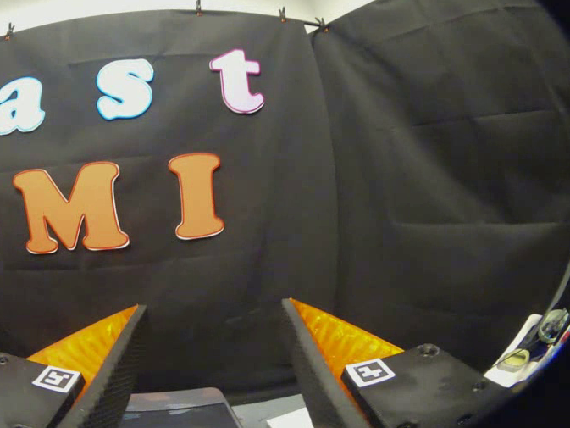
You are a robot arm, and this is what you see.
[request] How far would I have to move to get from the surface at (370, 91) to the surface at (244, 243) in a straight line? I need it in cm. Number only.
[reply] 84.1
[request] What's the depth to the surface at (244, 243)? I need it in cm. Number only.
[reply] 101.0
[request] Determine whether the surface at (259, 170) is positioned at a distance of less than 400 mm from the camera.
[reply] No.
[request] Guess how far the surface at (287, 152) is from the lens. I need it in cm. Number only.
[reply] 105.3
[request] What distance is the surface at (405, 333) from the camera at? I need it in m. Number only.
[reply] 0.956
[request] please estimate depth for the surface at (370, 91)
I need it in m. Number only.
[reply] 0.977
